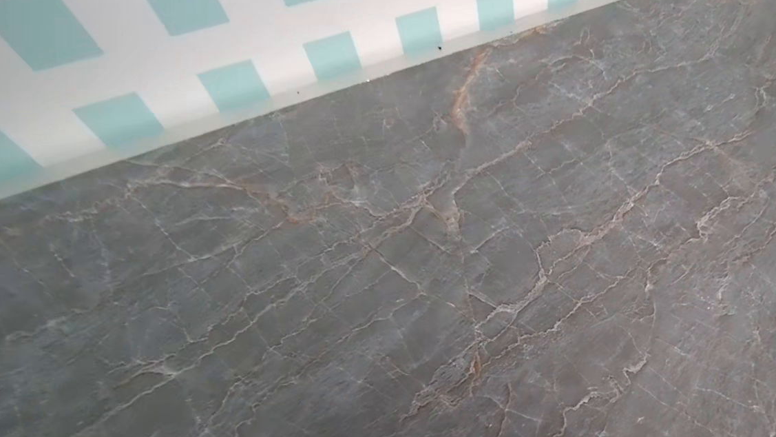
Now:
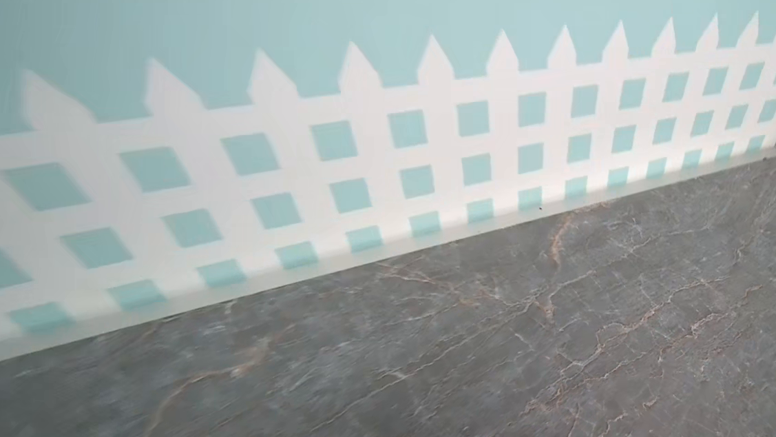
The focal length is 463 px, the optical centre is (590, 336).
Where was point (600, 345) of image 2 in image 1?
[543, 272]
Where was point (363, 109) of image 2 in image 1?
out of view
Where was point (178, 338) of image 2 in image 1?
out of view
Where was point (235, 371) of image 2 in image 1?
out of view
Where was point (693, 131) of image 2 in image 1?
out of view
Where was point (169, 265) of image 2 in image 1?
out of view
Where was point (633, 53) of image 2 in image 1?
out of view
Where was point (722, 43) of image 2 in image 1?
out of view
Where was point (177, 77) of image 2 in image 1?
out of view
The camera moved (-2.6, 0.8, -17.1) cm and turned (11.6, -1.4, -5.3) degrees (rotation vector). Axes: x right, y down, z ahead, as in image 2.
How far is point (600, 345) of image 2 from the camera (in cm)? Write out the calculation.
Same point in image 1: (543, 272)
Lens distortion: small
Without the rotation = (543, 272) rotated by (-11.6, 1.4, 5.3) degrees = (556, 363)
Parallax in x = 556 - 600 = -44 px
Pixels from centre = 556 - 590 = -34 px
Depth = (focal length * move right - pixels from centre * move ahead) / parallax = (463 * (-2.6) - (-34) * (-17.1)) / (-44) = (-1203.8 - 581.4) / (-44) = -1785.2 / (-44) = 40.6 cm
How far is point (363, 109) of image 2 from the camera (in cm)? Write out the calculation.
Same point in image 1: out of view, so can't triangulate
Depth ≈ 37.9 cm
